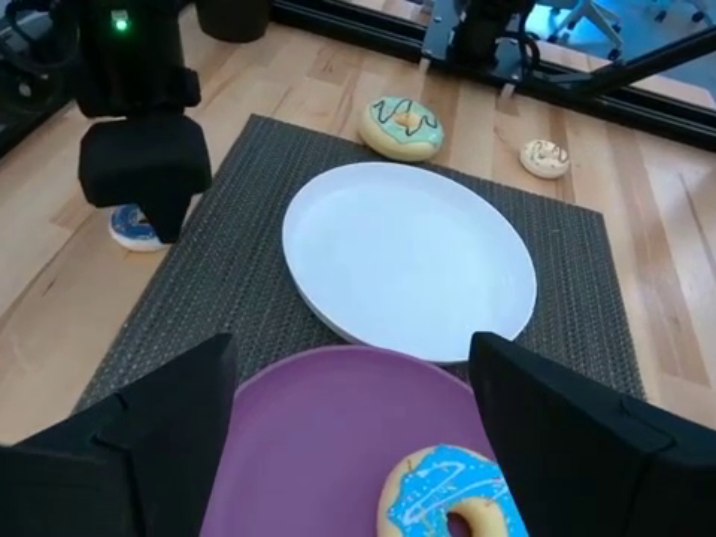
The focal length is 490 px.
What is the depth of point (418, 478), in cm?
24.5
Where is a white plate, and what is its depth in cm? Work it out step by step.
Location: (407, 255)
Edge pixels: (284, 230), (536, 292)
Size in the image = √((536 − 284)² + (292 − 230)²) = 260 px
True size ≈ 19.3 cm
Distance from the camera = focal length × true size ÷ size in the image = 490 × 19.3 ÷ 260 = 36.4 cm
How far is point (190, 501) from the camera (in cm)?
8.0
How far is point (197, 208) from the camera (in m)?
0.385
